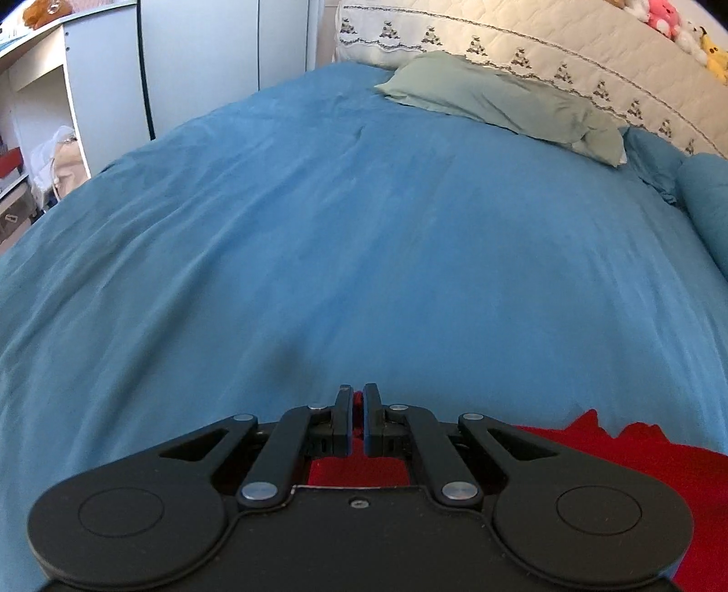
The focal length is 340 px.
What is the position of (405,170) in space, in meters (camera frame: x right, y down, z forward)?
(0.055, -0.183, 0.399)

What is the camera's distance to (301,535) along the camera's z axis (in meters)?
0.05

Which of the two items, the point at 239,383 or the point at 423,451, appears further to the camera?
the point at 239,383

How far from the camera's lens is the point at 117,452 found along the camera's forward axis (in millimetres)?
144

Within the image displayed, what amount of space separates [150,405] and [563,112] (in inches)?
37.03

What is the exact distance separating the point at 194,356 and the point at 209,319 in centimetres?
3.1

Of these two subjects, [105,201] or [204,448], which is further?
[105,201]

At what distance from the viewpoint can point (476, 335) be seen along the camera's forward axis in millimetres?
230

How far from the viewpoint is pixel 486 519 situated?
5.2cm

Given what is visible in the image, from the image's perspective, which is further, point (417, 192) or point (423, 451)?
point (417, 192)

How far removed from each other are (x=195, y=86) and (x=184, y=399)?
0.83 metres

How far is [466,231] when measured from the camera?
31.8cm

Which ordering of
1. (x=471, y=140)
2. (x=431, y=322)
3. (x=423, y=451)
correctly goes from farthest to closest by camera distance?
(x=471, y=140) → (x=431, y=322) → (x=423, y=451)

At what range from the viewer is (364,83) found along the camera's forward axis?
0.73m

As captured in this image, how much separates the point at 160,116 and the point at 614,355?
2.933ft

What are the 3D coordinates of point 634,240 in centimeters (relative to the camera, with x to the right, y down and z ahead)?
(41.1, -11.2, 37.9)

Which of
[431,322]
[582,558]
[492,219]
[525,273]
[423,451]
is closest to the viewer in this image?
[582,558]

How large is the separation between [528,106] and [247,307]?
2.609 ft

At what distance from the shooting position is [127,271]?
23.3cm

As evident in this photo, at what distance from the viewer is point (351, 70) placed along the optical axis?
2.700 ft

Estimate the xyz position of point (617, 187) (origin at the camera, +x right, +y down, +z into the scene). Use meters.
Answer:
(0.539, -0.267, 0.524)

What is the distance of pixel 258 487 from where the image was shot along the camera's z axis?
0.199 ft

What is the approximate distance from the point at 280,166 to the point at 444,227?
8.22 inches
